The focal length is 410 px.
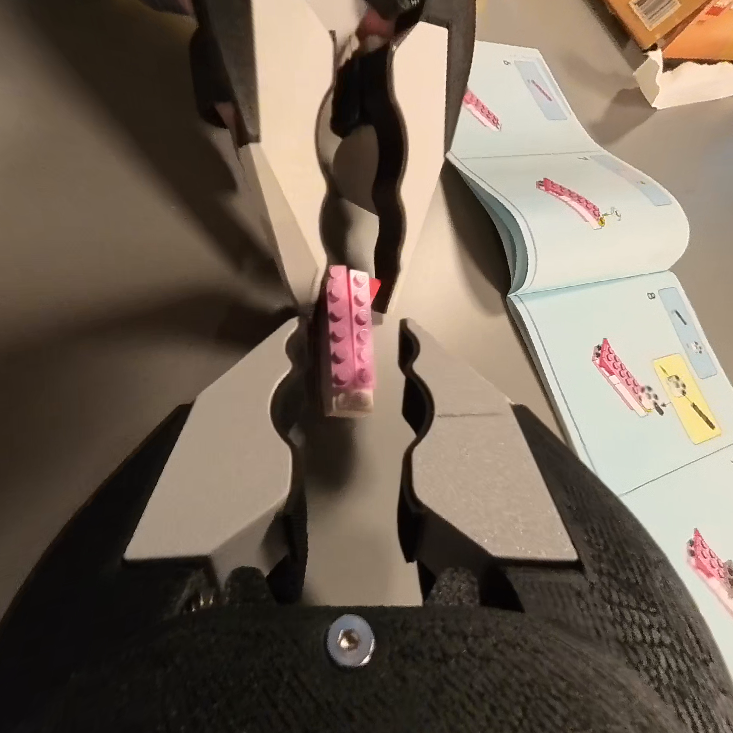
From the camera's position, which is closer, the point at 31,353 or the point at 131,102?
the point at 31,353

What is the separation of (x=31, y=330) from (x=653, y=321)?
0.948 ft

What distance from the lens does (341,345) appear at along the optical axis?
0.482 feet

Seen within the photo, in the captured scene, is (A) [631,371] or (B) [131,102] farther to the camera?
(A) [631,371]

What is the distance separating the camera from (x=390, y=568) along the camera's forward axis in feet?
0.47

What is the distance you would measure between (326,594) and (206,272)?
0.410 ft

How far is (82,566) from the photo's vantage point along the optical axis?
61 millimetres

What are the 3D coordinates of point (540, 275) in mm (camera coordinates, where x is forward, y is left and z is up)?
(195, -83, 44)

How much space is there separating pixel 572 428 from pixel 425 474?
138mm

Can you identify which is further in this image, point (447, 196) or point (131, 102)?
point (447, 196)

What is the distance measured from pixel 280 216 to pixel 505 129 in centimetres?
19.2

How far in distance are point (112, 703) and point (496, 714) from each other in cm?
4.2

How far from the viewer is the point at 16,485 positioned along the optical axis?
11.8 centimetres

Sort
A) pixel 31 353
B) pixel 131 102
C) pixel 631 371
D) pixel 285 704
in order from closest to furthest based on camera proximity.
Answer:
pixel 285 704
pixel 31 353
pixel 131 102
pixel 631 371

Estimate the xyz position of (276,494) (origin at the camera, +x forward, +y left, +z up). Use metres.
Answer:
(0.073, 0.016, -0.023)

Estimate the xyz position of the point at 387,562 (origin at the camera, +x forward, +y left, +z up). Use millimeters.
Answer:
(145, -7, -69)

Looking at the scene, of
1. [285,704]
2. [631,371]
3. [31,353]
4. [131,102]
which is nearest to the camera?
[285,704]

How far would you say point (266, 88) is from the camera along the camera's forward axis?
115mm

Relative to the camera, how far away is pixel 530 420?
91 mm

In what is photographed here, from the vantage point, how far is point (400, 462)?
15.9 centimetres

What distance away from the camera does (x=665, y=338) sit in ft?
0.76

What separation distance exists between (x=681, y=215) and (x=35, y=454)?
0.32 m

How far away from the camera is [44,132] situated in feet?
0.51
